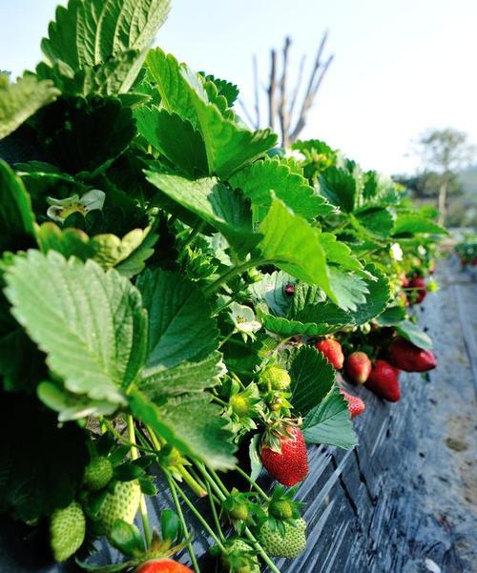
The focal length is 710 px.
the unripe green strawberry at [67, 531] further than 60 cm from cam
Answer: no
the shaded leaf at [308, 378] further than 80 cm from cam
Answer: no
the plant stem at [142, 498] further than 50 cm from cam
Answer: no
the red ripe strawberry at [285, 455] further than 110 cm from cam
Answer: no
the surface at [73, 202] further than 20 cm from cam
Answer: yes
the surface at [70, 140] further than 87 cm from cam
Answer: no
